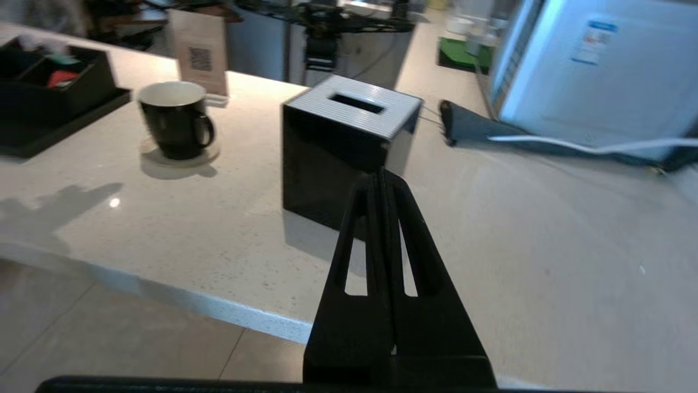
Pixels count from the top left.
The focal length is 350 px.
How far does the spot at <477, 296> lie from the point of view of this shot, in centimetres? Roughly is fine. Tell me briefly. Relative to the camera, the spot at <477, 296> sits at a depth of 41 centimetres.
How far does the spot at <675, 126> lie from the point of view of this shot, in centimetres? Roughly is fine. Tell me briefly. Relative to the camera, the spot at <675, 126> sits at a depth of 62 centimetres.
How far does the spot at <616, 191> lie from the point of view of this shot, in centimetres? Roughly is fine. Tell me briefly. Relative to the camera, the spot at <616, 191> sits at a depth of 63 centimetres.
